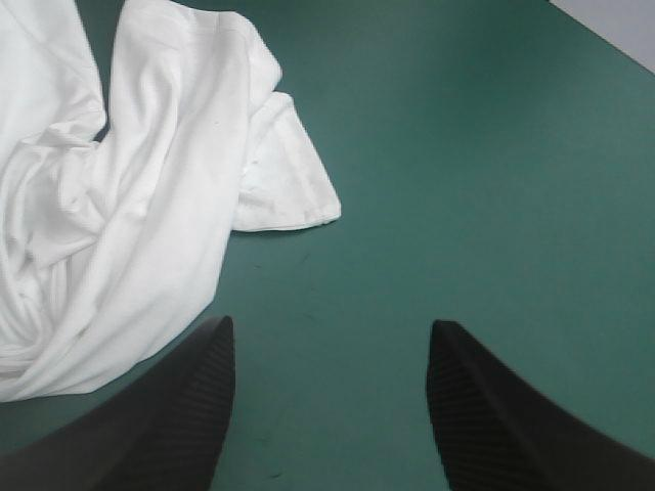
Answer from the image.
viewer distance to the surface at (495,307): 42.2 cm
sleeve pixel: (292,193)
